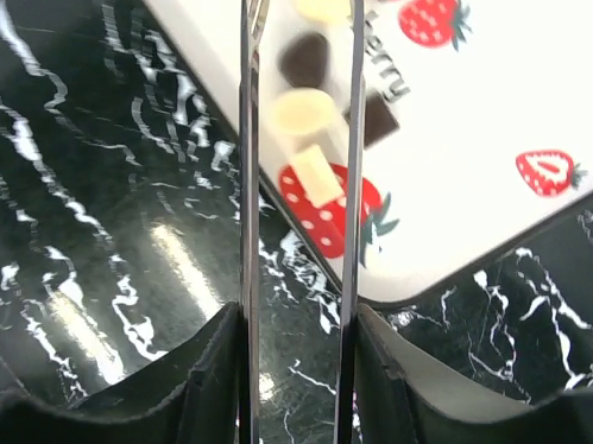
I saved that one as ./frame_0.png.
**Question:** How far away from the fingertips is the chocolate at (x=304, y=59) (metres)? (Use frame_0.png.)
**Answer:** 0.195 m

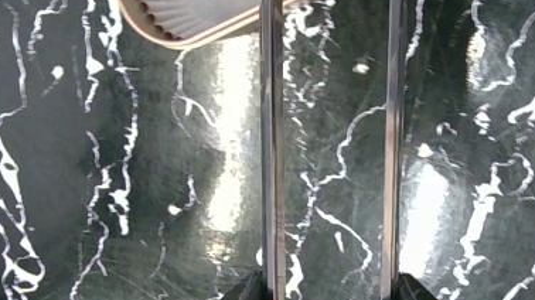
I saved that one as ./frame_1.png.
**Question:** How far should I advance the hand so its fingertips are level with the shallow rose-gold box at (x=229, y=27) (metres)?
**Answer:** 0.102 m

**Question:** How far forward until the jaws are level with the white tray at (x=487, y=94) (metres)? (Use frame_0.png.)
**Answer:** 0.182 m

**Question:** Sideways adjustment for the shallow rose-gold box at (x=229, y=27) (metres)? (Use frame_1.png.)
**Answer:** left by 0.036 m

